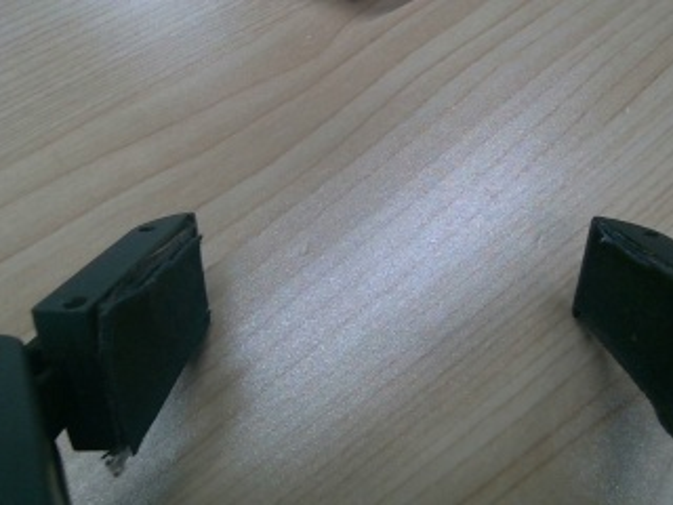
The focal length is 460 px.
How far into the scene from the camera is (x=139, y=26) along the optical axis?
140 millimetres

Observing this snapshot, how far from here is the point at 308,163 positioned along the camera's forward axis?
118 millimetres

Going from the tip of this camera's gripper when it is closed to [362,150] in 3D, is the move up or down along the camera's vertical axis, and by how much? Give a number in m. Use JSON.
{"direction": "up", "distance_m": 0.029}

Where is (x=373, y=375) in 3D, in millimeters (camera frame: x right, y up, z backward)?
(8, -26, -96)

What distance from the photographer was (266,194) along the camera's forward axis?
11.5 centimetres

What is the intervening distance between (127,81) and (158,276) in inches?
3.25

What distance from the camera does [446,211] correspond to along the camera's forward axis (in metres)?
0.11

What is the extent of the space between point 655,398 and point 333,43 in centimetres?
12.0

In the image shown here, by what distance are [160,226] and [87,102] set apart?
0.223 feet

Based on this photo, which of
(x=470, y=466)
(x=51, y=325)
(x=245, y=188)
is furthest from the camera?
(x=245, y=188)

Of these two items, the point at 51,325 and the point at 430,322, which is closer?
the point at 51,325

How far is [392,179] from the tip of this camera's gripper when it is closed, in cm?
2.1

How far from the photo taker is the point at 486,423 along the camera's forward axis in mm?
91

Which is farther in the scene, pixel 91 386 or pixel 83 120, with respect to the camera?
pixel 83 120

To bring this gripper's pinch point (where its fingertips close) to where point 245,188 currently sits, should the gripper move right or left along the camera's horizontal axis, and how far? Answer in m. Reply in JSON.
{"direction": "left", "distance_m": 0.039}

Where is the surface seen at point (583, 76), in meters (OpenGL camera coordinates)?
(0.072, 0.051, -0.128)

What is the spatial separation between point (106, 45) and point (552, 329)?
5.68 inches

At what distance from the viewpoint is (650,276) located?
70 mm

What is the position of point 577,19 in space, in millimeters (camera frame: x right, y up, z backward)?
(75, 73, -137)

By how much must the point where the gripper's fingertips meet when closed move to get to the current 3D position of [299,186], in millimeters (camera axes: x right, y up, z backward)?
(-25, 19, -5)

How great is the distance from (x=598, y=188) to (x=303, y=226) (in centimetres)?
7.5

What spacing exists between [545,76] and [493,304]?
73 millimetres

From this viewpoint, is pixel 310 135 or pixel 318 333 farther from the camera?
pixel 310 135

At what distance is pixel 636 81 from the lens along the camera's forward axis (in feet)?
0.42

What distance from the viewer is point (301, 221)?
0.11 metres

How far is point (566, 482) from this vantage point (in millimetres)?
86

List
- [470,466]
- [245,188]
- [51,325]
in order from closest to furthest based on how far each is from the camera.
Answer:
1. [51,325]
2. [470,466]
3. [245,188]
